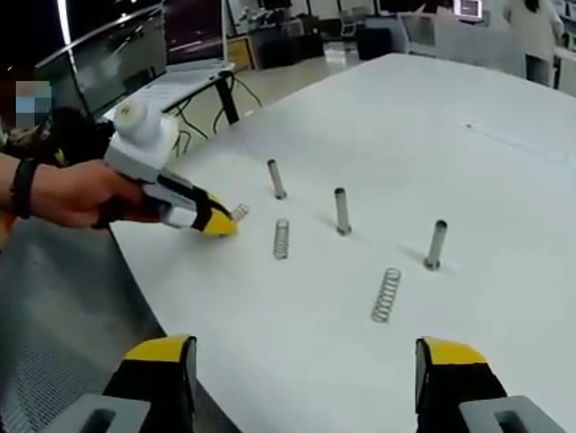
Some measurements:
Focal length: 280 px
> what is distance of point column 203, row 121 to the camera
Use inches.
117.6 inches
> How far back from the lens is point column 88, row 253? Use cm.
35.4 centimeters
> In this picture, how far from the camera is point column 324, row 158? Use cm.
44.8 centimeters
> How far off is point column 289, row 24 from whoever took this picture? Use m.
4.377 meters
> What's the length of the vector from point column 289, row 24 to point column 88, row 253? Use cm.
543.2 centimeters
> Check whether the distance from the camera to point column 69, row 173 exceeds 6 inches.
yep
